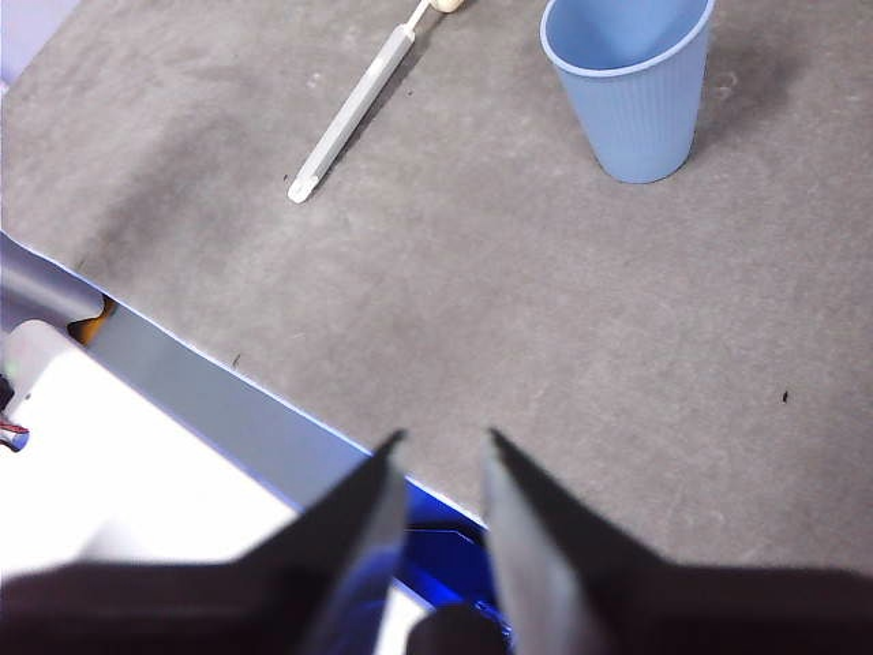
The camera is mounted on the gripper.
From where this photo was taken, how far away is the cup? 28.2cm
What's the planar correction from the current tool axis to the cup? 9.3cm right, 8.0cm up
